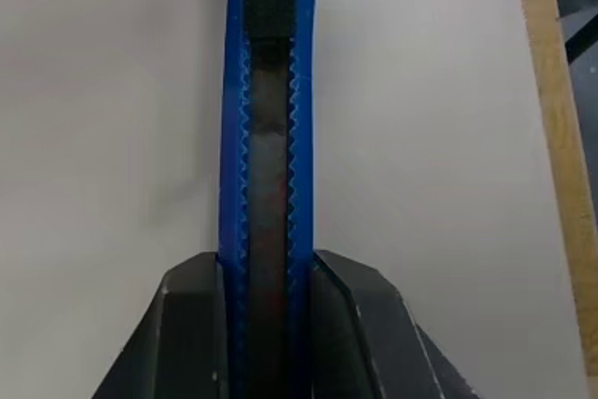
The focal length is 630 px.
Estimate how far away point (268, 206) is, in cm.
9.5
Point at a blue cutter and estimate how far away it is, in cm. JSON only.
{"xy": [268, 209], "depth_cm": 9.5}
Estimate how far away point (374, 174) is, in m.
0.113
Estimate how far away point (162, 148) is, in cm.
11.7
